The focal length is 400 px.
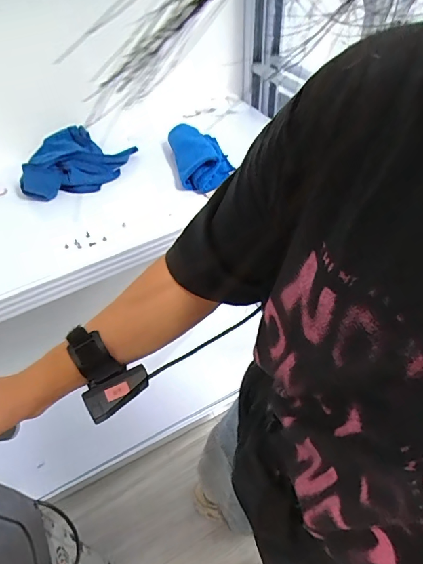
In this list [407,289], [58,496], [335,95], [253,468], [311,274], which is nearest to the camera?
[407,289]

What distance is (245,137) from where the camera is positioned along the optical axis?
3.756 feet

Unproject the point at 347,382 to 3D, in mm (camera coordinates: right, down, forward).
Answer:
(99, 73, 295)

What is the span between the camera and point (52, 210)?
843 mm

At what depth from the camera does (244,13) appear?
3.201 feet

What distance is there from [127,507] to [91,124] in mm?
1124

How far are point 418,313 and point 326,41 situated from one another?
3.628ft

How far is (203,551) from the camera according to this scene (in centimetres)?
118.0

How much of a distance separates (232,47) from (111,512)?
1.379 metres

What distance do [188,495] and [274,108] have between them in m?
1.208

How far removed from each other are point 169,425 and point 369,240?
119.4 cm

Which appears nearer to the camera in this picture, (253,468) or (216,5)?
(253,468)

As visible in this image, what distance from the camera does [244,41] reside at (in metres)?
1.029

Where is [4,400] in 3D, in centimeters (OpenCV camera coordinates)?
(-20.0, 11.5, 39.0)

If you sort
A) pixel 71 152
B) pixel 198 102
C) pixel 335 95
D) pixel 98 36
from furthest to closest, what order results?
pixel 198 102 → pixel 71 152 → pixel 98 36 → pixel 335 95

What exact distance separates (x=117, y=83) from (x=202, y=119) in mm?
326

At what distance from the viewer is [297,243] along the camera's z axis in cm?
31.4

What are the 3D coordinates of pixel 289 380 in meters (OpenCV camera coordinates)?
(0.066, 0.084, 0.344)

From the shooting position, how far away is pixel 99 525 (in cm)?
122.6

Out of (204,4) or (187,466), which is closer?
(204,4)

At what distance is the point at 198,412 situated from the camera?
1.345 metres

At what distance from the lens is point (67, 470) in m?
1.208

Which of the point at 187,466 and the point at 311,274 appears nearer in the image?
the point at 311,274
